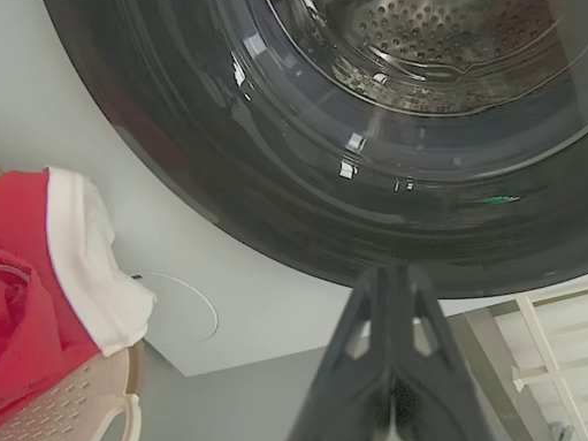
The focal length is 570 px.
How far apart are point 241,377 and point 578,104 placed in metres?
0.557

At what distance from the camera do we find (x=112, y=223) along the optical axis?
497 millimetres

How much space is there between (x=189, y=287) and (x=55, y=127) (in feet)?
0.578

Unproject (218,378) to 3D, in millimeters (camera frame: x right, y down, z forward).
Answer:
(-88, 189, 713)

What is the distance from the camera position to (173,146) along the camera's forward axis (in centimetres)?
38.1

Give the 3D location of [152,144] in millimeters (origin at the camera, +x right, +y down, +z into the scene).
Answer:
(-91, -51, 385)

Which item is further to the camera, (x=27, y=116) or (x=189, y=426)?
(x=189, y=426)

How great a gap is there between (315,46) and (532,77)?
0.483ft

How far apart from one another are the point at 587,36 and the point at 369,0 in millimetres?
140

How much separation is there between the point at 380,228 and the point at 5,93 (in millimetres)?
288

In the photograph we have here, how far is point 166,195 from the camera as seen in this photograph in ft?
1.528

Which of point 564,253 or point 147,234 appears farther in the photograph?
point 147,234

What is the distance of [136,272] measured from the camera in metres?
0.531

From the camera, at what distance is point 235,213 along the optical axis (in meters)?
0.399

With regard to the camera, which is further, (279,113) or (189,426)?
(189,426)

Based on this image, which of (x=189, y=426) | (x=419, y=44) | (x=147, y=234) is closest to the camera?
(x=419, y=44)

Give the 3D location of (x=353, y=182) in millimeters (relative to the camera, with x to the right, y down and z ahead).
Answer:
(43, -28, 396)

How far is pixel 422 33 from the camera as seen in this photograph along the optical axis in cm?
35.8

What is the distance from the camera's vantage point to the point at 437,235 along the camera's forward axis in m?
0.390

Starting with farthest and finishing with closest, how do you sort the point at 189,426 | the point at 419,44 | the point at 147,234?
the point at 189,426 > the point at 147,234 > the point at 419,44

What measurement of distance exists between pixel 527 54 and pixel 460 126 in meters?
0.068

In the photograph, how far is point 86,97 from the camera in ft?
1.383

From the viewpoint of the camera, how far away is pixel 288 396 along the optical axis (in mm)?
821
